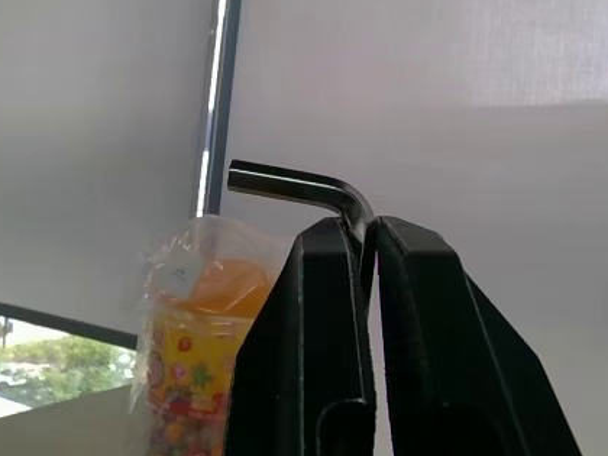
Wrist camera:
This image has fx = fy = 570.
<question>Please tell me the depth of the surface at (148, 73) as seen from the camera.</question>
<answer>80.0 centimetres</answer>
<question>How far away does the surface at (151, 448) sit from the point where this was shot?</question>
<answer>51.1 centimetres</answer>
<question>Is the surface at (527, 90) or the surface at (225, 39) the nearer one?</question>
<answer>the surface at (527, 90)</answer>
